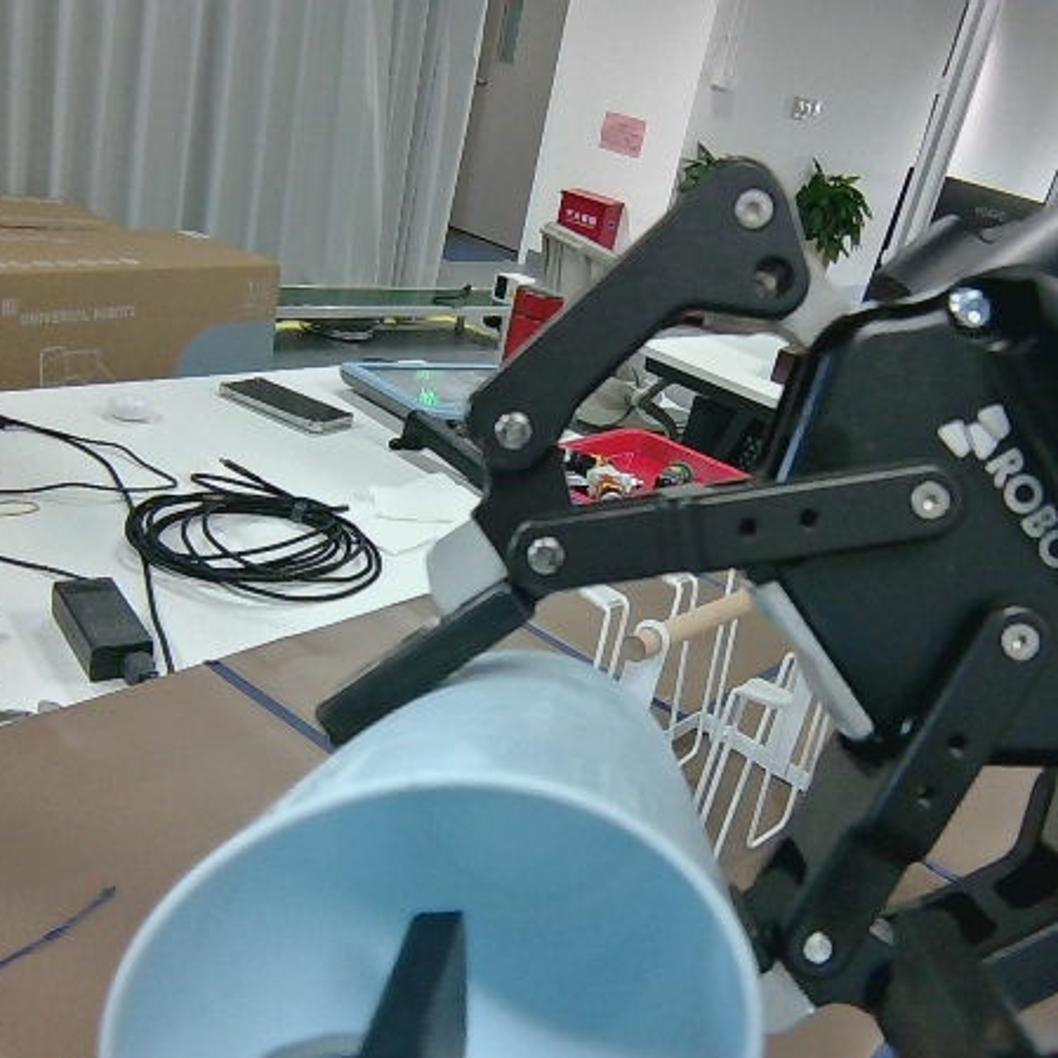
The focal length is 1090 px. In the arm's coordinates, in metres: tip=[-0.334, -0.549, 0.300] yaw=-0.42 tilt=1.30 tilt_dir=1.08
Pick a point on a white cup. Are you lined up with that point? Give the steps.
White cup: at (618, 1026)
Where the gripper would land, going straight down: (671, 1035)
Offset right in the image ≈ -0.006 m
Offset up in the image ≈ 0.008 m
Image right, in the arm's axes = (cos(yaw), sin(yaw)) = (cos(-0.42), sin(-0.42)) = (0.913, -0.408)
Image up, in the arm's axes = (-sin(yaw), cos(yaw)) = (0.408, 0.913)
Move = offset right × image right + offset up × image up = -0.006 × (0.913, -0.408) + 0.008 × (0.408, 0.913) = (-0.002, 0.010) m
New position = tip + move = (-0.334, -0.549) + (-0.002, 0.010) = (-0.336, -0.539) m
Length of the move = √((-0.002)² + 0.010²) = 0.010 m
Lined up (within 0.02 m)? 0.010 < 0.02, so yes
